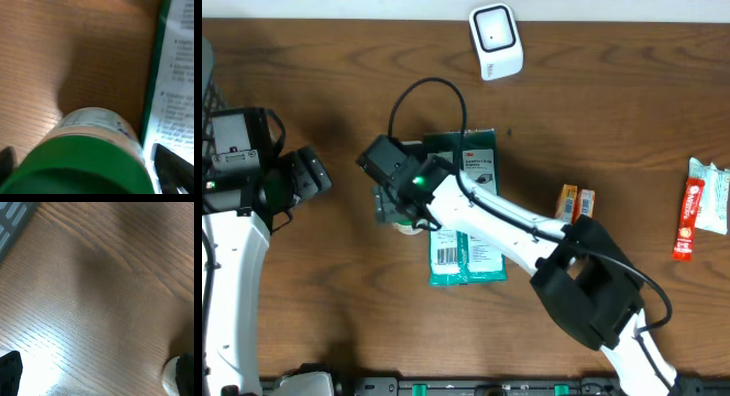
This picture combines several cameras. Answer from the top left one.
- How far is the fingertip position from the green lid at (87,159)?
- Around 0.041 m, I'd say.
